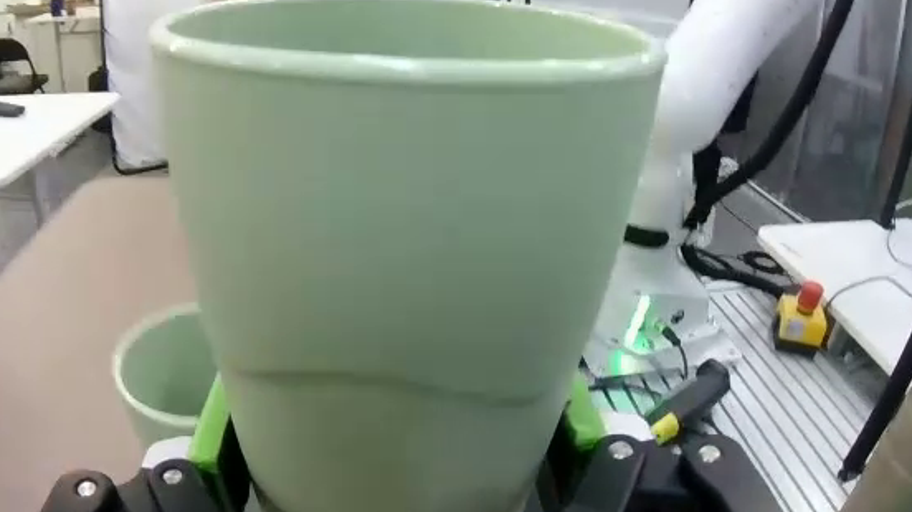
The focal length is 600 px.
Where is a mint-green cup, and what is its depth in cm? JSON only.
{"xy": [403, 170], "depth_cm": 6.0}
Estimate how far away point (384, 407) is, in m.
0.076
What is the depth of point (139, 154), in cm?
310.9
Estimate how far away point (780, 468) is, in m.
0.536
